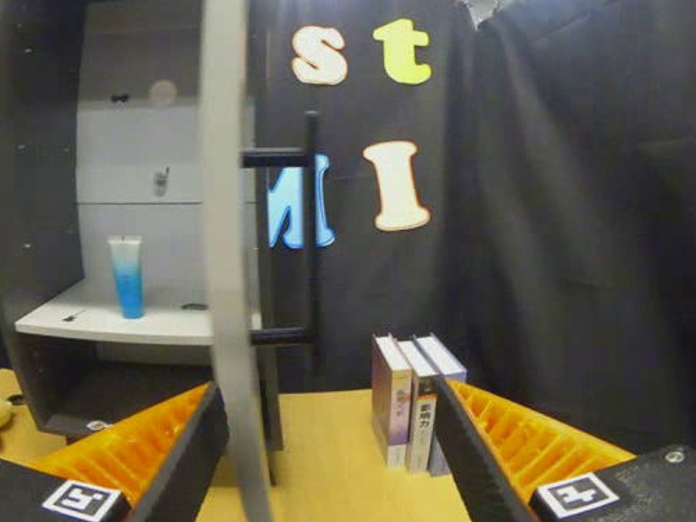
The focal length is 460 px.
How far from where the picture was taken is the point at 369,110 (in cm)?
127.5

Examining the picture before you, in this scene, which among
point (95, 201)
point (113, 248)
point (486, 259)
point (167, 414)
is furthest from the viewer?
point (486, 259)

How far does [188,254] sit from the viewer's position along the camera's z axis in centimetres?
74.9

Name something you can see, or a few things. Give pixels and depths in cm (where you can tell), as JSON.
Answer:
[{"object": "cabinet door", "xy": [231, 234]}, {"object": "cabinet shelf", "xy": [117, 320], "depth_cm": 55.1}, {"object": "black door handle", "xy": [309, 234]}]

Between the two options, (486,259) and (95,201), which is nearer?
(95,201)

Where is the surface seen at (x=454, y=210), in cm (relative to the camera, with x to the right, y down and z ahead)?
(31.5, -16.4, 131.6)

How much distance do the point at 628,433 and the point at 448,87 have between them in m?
1.250

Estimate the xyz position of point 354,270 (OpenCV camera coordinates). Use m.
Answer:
(0.017, 0.032, 1.241)

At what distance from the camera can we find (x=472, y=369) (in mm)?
1255

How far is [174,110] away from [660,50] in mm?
988

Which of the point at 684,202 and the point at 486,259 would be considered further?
the point at 486,259

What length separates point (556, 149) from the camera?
1.051 metres

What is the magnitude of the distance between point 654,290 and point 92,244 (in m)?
1.088

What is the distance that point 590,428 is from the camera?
865mm

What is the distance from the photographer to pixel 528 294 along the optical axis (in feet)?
3.546

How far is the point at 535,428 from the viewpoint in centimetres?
11.5

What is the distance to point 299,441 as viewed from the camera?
74.1 centimetres

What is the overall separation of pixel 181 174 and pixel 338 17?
94.8 centimetres
